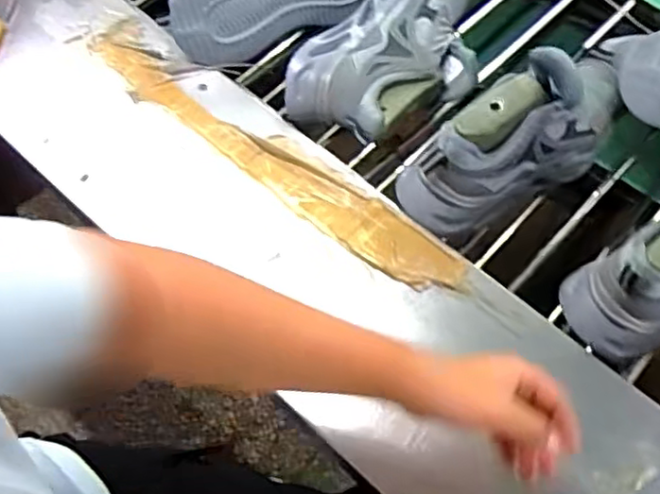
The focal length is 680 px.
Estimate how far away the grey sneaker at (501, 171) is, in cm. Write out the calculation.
Edge pixels: (423, 227), (610, 67)
Actual size across the view ≈ 26.9 cm
Size in the image = √((610 − 423)² + (227 − 67)²) = 246 px
Distance from the camera = focal length × actual size / size in the image = 680 × 26.9 / 246 = 74.4 cm
